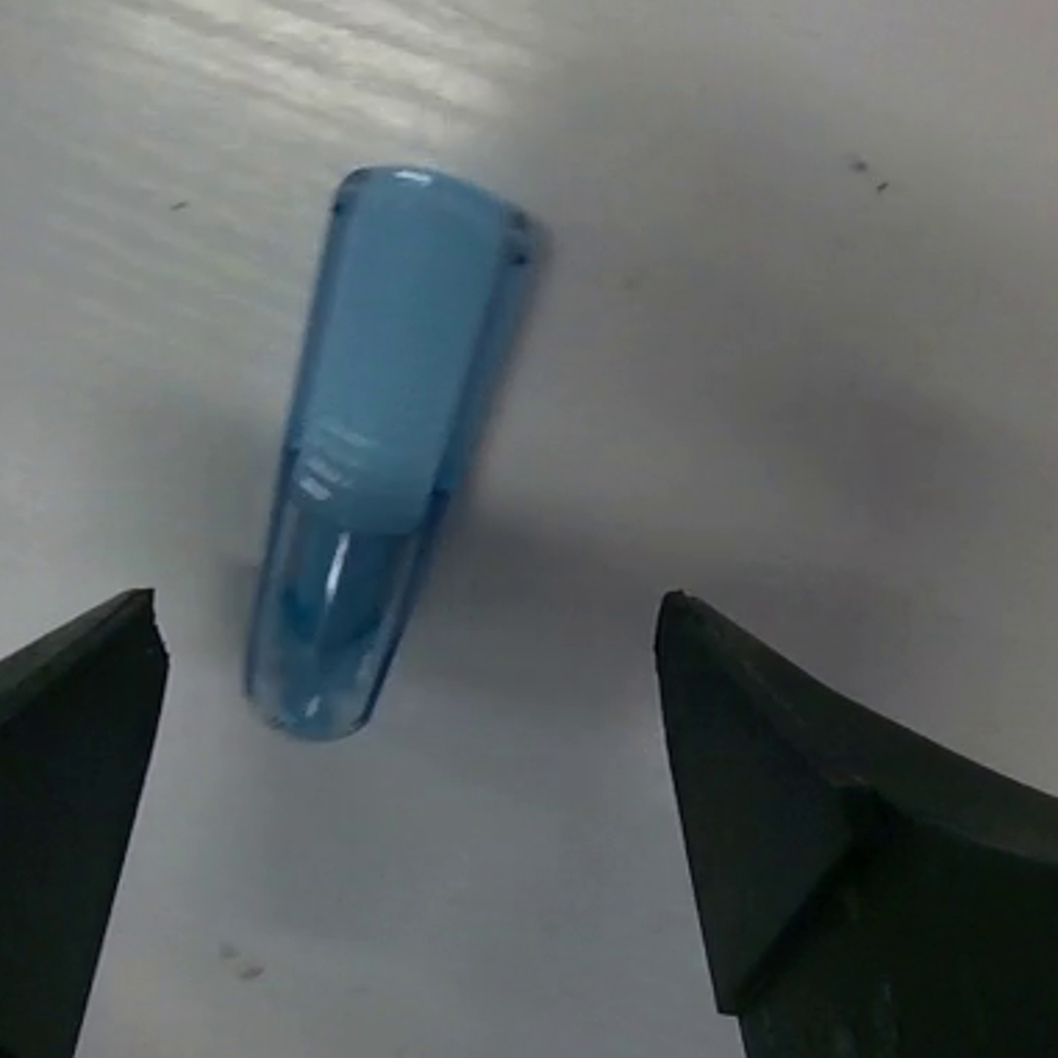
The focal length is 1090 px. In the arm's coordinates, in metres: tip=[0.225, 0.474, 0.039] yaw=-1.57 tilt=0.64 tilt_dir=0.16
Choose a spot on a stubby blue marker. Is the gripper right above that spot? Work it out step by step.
Stubby blue marker: at (376, 448)
Going straight down, the gripper lands at: (416, 598)
Error right in the picture ≈ -0.004 m
Error up in the picture ≈ 0.023 m
Picture right, in the arm's axes = (cos(yaw), sin(yaw)) = (cos(-1.57), sin(-1.57)) = (0.001, -1.000)
Picture up, in the arm's axes = (-sin(yaw), cos(yaw)) = (1.000, 0.001)
Move = error right × picture right + error up × picture up = -0.004 × (0.001, -1.000) + 0.023 × (1.000, 0.001) = (0.023, 0.004) m
Target = tip + move = (0.225, 0.474) + (0.023, 0.004) = (0.248, 0.478) m
Distance to move = √(0.023² + 0.004²) = 0.023 m
Lined up (within 0.02 m)? 0.023 ≥ 0.02, so no
